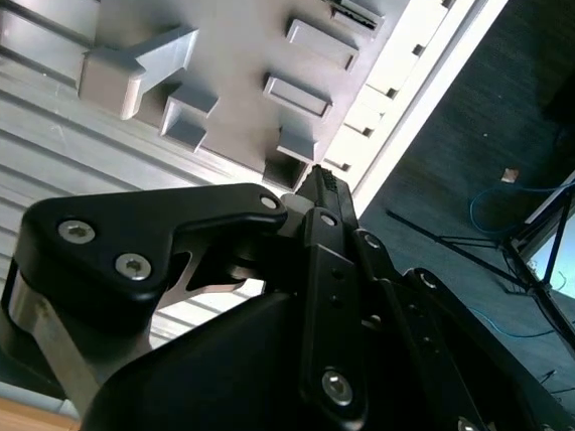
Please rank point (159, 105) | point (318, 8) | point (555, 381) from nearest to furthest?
point (318, 8), point (159, 105), point (555, 381)

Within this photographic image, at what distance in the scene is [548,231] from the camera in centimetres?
121.2

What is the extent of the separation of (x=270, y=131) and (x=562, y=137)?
1.202 meters

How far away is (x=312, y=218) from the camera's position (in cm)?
12.0

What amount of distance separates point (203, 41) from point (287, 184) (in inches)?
5.33

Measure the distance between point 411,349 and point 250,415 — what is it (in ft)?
0.120

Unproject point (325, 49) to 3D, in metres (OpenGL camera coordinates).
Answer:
(0.030, 0.131, -0.314)

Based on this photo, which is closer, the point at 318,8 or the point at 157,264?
the point at 157,264

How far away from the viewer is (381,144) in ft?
1.209

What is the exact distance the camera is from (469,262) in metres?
1.463

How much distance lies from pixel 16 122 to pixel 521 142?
1.290 meters

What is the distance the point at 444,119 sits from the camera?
1.184 meters

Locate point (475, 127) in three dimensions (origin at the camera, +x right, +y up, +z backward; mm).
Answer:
(571, 267, -1193)

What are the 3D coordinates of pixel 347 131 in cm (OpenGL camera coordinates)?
(5.5, 7.7, -36.3)

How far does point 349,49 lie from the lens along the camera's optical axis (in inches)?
12.21

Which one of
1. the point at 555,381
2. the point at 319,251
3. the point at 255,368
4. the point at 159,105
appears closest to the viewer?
the point at 255,368

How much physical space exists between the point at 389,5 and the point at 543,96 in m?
1.079

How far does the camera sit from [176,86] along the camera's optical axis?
345mm

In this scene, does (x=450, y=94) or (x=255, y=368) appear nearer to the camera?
(x=255, y=368)

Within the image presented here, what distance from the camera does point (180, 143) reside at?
13.04 inches

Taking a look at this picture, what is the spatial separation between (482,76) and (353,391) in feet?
4.108

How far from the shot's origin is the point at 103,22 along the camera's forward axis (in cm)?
32.3
